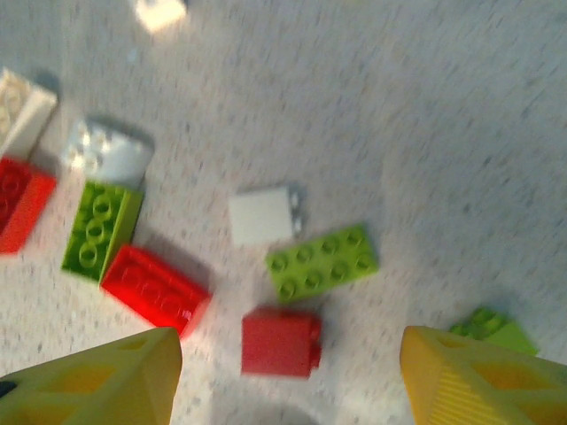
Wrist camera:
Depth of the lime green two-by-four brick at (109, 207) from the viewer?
I'd say 22.5 centimetres.
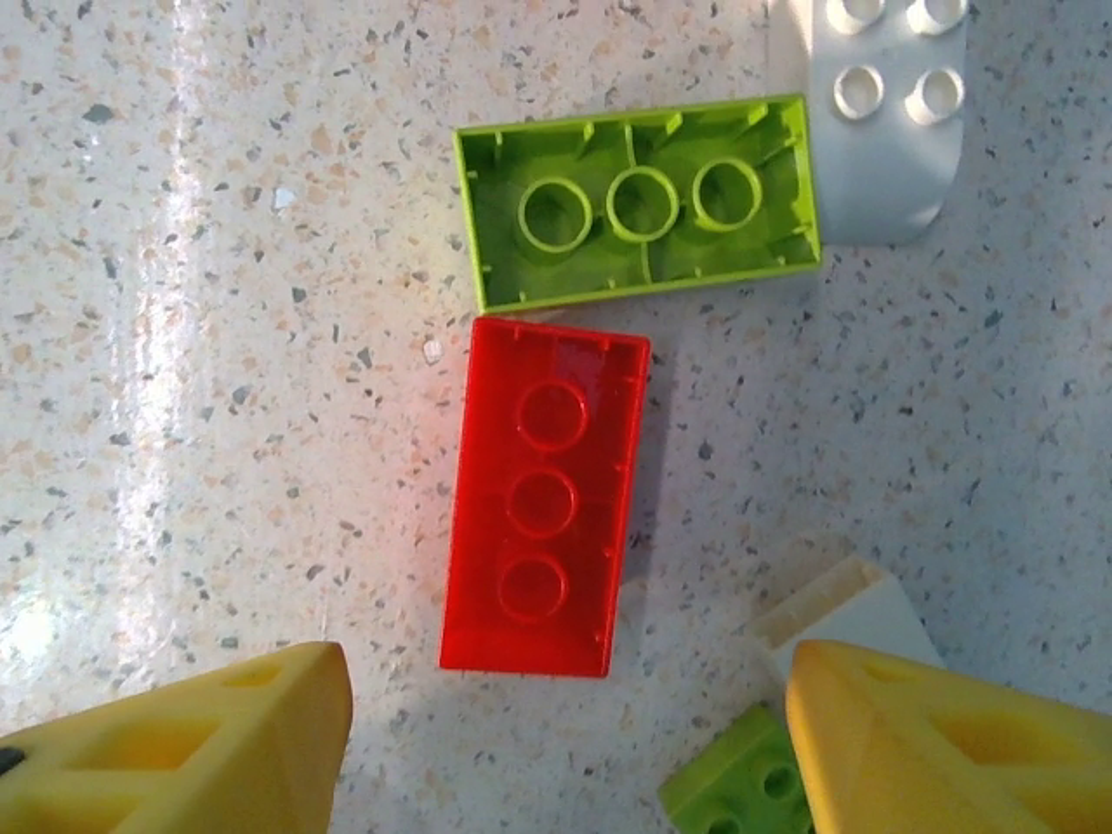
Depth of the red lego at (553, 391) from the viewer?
I'd say 12.3 centimetres.
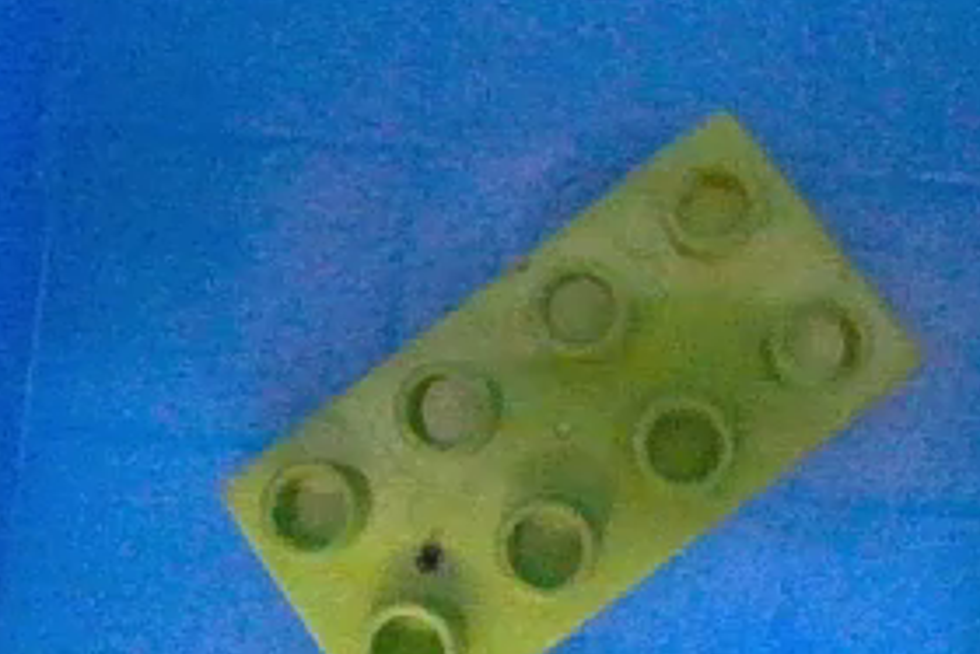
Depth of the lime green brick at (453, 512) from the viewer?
I'd say 13.0 centimetres.
